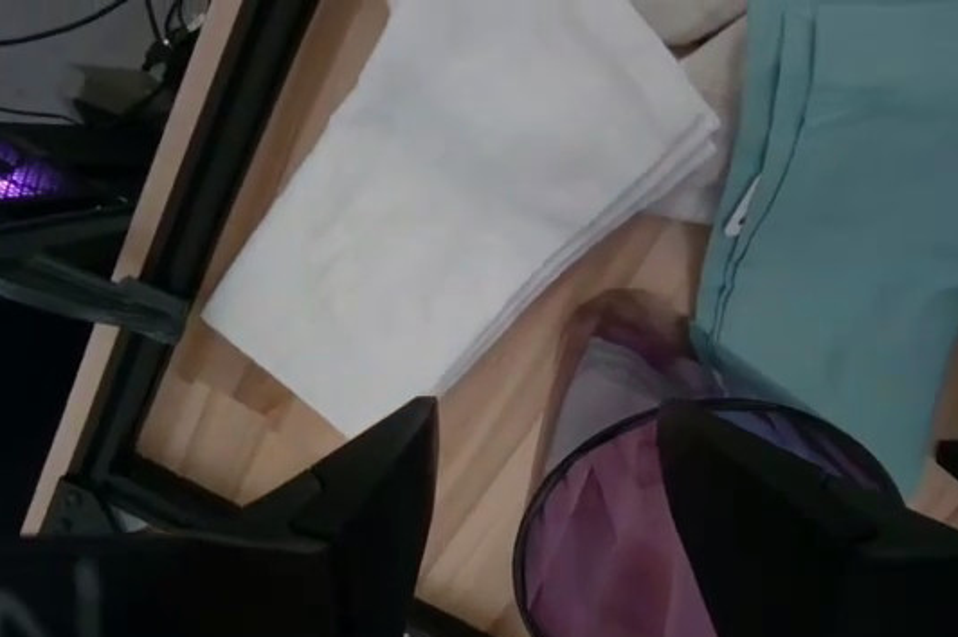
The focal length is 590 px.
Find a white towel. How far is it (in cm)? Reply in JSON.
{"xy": [524, 119], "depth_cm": 22.4}
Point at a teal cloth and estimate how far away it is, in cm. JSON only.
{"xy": [908, 143], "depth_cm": 20.3}
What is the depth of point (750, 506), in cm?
7.5
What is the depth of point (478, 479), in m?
0.313
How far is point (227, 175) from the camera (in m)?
0.263
